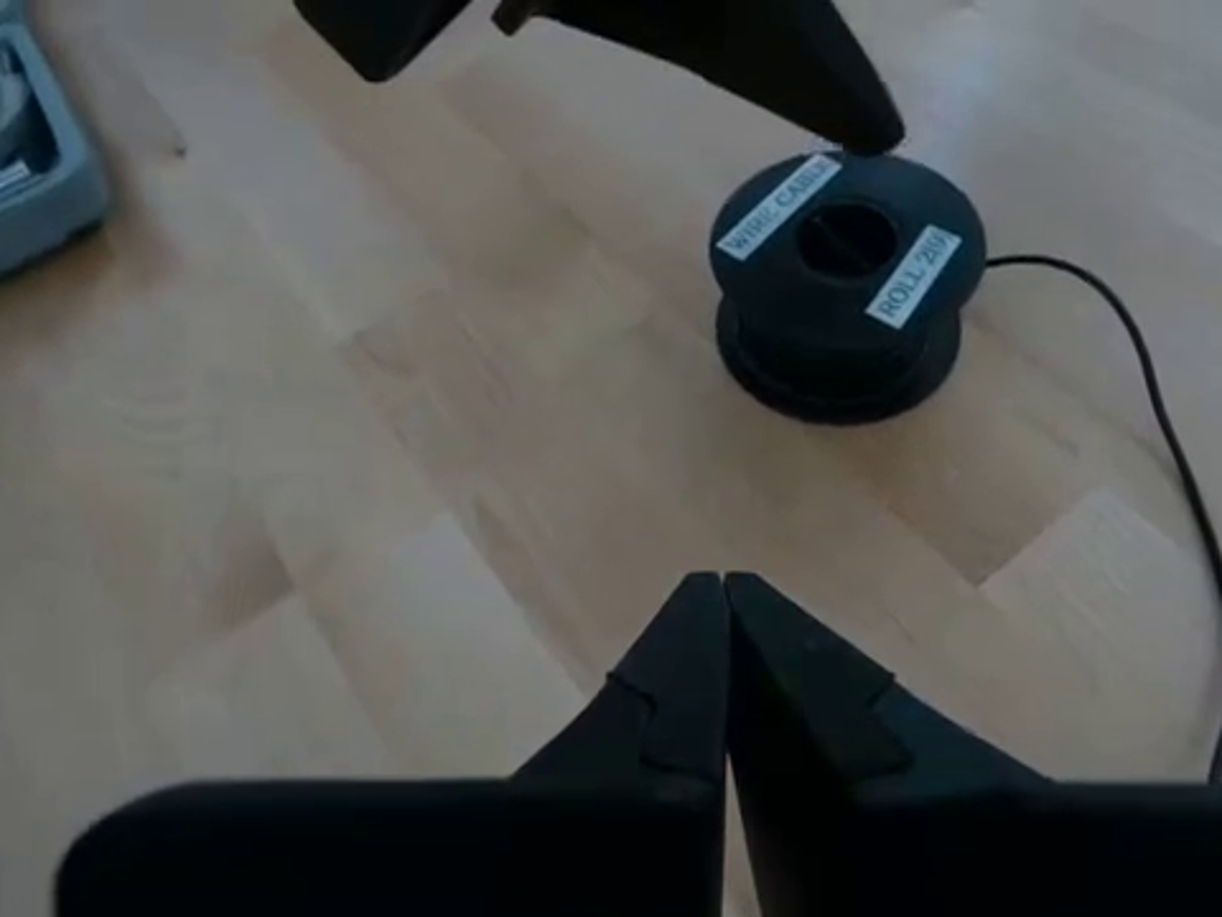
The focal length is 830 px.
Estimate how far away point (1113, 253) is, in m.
0.241
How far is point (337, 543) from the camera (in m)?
0.223
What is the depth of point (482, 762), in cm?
18.9
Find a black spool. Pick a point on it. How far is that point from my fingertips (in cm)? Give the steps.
Where the fingertips would meet: pixel (728, 602), depth ≈ 10.9 cm
Black spool: pixel (851, 250), depth ≈ 21.5 cm
Forward = object depth - fingertip depth = 21.5 - 10.9 = 10.6 cm
Right of the fingertips ≈ 4.2 cm
Down from the fingertips ≈ -7.3 cm
Total distance = sqrt(forward^2 + right^2 + down^2) = sqrt(10.6^2 + 4.2^2 + (-7.3)^2) = 13.5 cm
